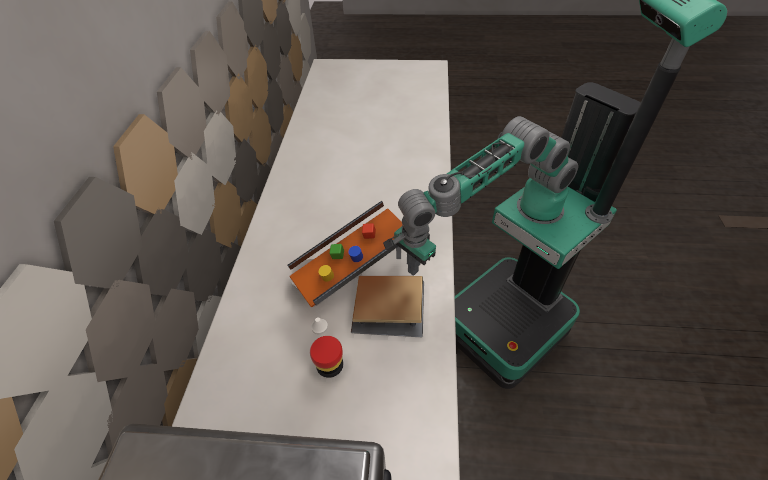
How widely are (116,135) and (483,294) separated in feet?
5.448

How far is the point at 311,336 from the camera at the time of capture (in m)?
1.283

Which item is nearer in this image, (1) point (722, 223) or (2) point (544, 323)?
(2) point (544, 323)

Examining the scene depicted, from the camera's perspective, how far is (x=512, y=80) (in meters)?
4.013

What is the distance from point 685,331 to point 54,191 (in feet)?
8.975

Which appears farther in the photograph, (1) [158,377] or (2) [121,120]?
(1) [158,377]

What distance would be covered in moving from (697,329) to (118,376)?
2621 mm

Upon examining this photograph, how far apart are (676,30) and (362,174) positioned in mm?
1090

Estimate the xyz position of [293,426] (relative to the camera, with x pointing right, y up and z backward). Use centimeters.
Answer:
(-22.9, -47.3, -111.5)

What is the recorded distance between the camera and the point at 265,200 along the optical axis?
5.486 ft

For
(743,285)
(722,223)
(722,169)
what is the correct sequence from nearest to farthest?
(743,285) < (722,223) < (722,169)

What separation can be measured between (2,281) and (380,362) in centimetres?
88.9

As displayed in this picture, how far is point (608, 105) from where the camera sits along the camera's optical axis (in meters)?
1.460

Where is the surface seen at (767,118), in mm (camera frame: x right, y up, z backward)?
(3062, 970, -3515)

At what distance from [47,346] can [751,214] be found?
3654 mm

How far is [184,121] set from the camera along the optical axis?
1587 millimetres

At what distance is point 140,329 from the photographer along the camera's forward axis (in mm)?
1383

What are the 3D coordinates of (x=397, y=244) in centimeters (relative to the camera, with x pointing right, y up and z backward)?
(3.7, -1.2, -120.0)

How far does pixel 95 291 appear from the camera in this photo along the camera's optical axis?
1.213 meters

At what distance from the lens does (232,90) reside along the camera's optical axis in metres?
1.976

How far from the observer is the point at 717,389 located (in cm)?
209.1

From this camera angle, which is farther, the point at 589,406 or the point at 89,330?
the point at 589,406

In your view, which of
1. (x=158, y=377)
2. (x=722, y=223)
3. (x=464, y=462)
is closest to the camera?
(x=158, y=377)
